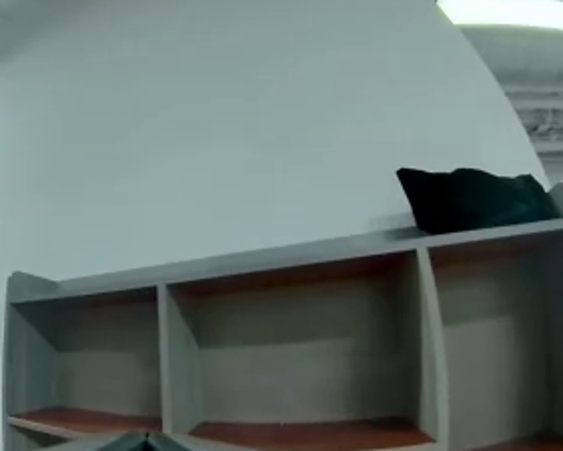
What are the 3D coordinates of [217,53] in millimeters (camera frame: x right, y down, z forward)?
(-122, -412, 689)

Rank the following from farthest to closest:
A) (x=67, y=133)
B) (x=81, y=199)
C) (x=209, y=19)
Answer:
(x=209, y=19) → (x=67, y=133) → (x=81, y=199)

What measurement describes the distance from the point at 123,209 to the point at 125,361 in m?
0.310

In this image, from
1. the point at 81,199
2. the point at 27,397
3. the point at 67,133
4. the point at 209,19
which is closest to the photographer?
the point at 27,397

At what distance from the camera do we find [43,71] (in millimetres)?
789

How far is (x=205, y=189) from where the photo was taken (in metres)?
0.560

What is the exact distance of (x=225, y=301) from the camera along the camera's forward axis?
0.483 metres

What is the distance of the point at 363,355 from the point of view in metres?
0.447

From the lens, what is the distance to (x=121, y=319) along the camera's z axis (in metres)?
0.472

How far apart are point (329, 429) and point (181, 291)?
28.3cm

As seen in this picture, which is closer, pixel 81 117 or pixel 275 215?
pixel 275 215

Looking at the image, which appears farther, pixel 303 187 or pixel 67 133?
pixel 67 133

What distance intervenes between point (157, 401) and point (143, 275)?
0.751 feet

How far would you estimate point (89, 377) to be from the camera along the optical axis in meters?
0.430

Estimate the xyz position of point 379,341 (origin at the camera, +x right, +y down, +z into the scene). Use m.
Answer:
(0.153, 0.163, 0.454)

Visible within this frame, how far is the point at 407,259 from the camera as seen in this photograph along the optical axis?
0.390 meters

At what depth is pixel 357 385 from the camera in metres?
0.431

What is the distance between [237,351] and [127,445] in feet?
1.314

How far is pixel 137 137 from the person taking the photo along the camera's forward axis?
62.2 cm

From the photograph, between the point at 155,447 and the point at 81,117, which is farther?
the point at 81,117

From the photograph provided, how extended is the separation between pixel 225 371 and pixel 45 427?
302 millimetres

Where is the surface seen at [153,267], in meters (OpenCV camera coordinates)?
(-0.227, 0.073, 0.510)

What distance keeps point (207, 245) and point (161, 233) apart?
9.7 cm
